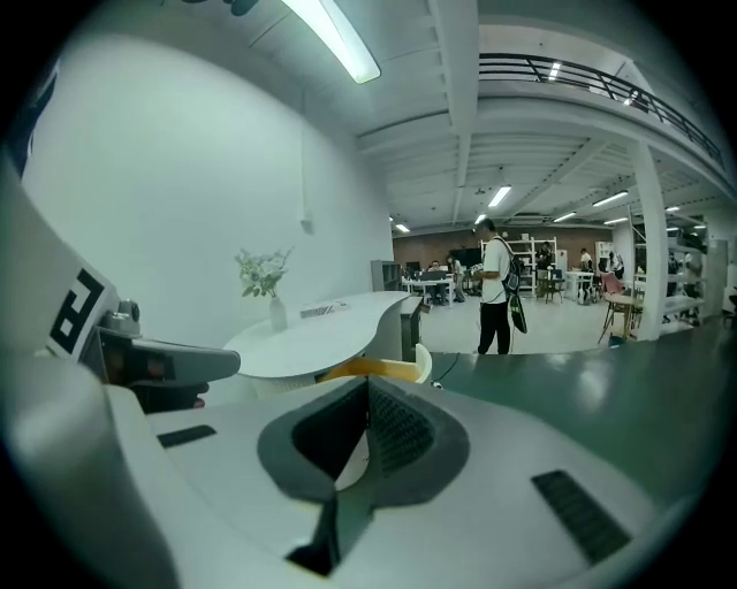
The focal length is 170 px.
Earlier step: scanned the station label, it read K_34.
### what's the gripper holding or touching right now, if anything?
nothing, it's empty

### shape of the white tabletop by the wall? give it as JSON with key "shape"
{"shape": "curved, irregular"}

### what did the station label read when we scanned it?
K_34

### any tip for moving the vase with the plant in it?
Grip the vase body gently and keep it upright, without catching the leaves.

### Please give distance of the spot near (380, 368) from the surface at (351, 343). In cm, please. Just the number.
21

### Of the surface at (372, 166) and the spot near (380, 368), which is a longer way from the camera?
surface at (372, 166)

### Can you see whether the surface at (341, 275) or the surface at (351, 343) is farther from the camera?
surface at (341, 275)

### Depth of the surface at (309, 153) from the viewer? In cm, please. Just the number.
103

